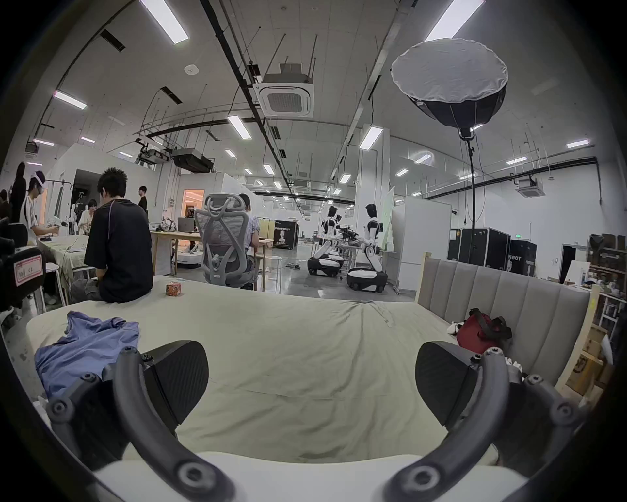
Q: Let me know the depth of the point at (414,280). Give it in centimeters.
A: That's 286.8 centimeters.
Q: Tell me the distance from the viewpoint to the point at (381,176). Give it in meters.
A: Somewhere near 5.188 meters.
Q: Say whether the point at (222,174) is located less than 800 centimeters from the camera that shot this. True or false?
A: True.
